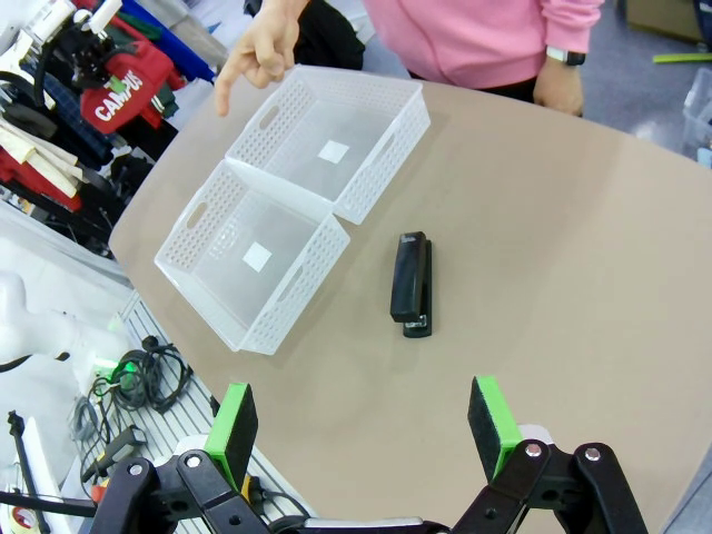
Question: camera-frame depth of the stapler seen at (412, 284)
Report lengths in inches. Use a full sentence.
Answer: In this image, the depth of the stapler seen at (412, 284) is roughly 16.6 in.

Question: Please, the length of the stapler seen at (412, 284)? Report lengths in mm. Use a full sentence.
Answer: At full length, the stapler seen at (412, 284) measures close to 119 mm.

